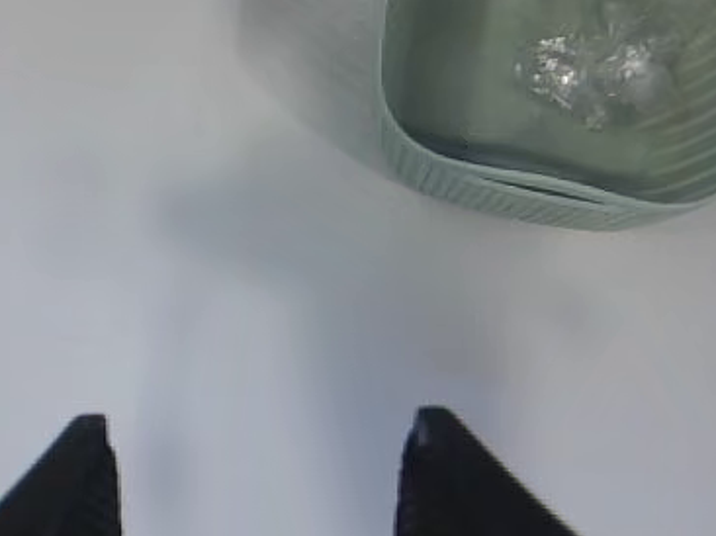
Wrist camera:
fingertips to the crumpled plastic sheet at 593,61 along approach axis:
13.7in
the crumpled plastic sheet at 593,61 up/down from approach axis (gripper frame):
down by 1.6in
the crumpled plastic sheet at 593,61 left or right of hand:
right
